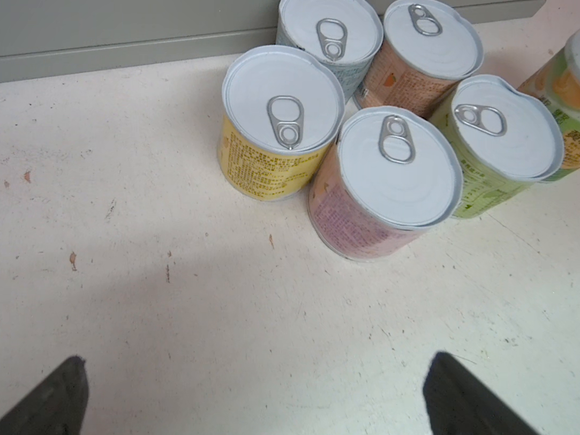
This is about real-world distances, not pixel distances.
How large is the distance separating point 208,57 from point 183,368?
0.710 feet

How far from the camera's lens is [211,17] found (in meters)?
0.251

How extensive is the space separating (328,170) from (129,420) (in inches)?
6.49

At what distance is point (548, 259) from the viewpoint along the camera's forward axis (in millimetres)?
288

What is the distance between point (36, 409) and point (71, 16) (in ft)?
0.753

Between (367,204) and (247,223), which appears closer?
(367,204)

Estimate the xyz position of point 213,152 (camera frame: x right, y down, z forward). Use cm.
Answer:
(-5.6, -4.5, 25.4)

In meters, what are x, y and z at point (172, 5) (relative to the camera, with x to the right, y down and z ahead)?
(-0.082, -0.139, 0.231)

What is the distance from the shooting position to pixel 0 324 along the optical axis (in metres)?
0.189

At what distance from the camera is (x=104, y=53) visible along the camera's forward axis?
9.59 inches

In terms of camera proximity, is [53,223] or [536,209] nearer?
[53,223]

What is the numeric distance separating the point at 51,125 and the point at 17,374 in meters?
0.147

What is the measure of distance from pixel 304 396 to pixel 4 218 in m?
0.205

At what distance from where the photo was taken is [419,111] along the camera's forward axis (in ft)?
0.896

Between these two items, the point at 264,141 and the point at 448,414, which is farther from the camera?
the point at 264,141

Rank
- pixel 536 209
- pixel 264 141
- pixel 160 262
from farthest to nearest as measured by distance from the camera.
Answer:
1. pixel 536 209
2. pixel 160 262
3. pixel 264 141

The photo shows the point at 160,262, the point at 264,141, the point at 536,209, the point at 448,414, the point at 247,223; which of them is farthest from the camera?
the point at 536,209

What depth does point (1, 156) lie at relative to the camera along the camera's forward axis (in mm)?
217

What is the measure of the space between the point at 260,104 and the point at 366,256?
113 mm

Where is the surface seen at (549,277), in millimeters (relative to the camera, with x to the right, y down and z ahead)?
(183, 37, 283)

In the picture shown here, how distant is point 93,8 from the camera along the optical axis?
0.212m

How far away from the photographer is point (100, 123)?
241mm

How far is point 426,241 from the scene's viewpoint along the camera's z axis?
0.270 m
